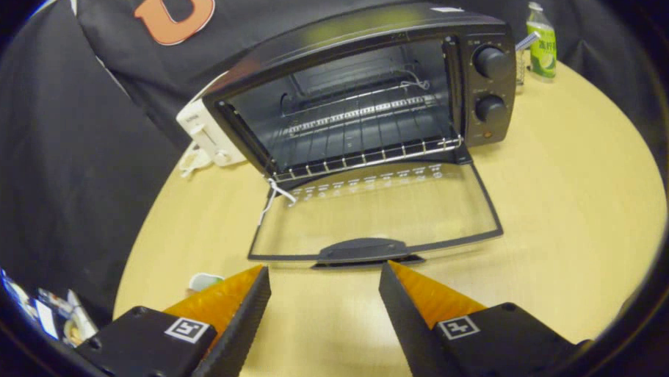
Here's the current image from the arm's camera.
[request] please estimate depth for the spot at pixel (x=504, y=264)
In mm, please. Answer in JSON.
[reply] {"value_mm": 186}
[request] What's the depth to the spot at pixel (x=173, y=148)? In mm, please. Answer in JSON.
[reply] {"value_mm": 823}
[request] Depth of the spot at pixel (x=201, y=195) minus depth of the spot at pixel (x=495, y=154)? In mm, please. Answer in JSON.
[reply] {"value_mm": 169}
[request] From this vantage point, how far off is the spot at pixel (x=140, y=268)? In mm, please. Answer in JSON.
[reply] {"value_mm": 345}
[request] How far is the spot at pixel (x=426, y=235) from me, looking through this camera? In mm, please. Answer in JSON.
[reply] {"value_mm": 242}
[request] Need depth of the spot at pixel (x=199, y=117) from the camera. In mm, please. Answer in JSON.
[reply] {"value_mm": 350}
